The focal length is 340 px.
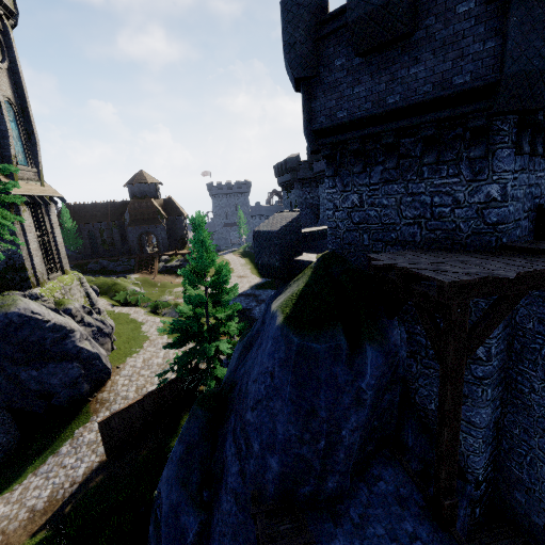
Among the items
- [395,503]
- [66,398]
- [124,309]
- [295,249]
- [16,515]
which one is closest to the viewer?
[395,503]

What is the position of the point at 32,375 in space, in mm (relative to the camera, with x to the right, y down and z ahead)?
(-12076, 5272, 17423)

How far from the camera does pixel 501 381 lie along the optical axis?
28.1 ft

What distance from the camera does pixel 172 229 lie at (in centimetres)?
6269

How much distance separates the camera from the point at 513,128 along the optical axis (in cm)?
678

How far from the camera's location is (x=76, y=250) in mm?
60712

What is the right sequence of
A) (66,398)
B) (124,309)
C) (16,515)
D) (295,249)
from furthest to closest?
(124,309), (66,398), (16,515), (295,249)

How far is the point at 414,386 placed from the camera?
9.37 m

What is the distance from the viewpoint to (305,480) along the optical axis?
23.4 feet

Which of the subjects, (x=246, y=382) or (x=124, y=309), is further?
(x=124, y=309)

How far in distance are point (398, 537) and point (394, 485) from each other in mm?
1248

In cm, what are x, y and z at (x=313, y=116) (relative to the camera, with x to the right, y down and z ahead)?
(116, -434, 983)

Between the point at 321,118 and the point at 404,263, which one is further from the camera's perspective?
the point at 321,118

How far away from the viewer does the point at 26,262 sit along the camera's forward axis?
69.9 ft

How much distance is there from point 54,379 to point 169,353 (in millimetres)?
7169

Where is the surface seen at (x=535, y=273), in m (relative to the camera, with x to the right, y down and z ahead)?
(4.43, 0.03, 5.57)

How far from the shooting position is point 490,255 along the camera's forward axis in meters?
6.92

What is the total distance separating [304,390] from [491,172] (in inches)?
240

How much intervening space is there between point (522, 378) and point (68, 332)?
20.2 meters

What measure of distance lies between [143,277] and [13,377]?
118 ft

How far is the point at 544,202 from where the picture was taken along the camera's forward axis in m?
8.90

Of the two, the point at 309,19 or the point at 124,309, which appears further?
the point at 124,309

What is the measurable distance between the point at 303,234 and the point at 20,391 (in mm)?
16611
